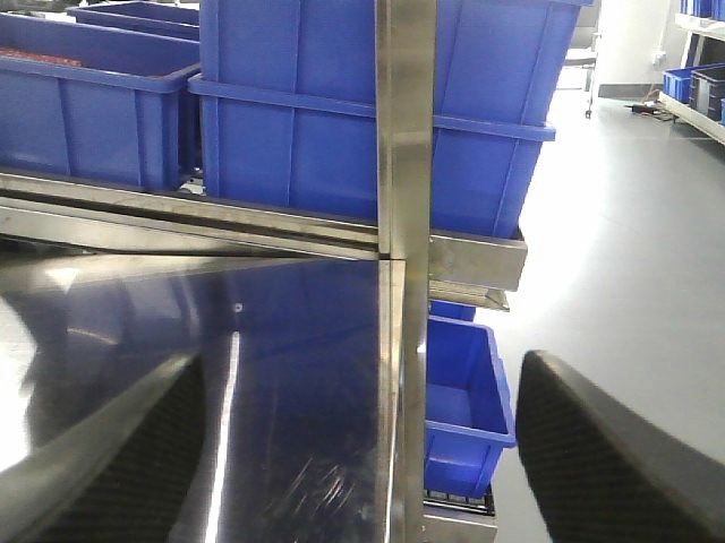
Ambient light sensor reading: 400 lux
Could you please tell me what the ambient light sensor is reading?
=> 400 lux
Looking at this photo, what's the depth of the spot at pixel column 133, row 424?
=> about 87 millimetres
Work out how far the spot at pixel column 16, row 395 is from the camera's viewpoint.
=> about 503 millimetres
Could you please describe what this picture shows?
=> Blue plastic bins sit on metal shelving beside a smooth grey floor, with a shiny dark surface in the foreground and two blurry dark gripper fingers at the bottom edge.
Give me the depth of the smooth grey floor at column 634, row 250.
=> about 2705 millimetres
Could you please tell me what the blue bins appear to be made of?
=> Plastic
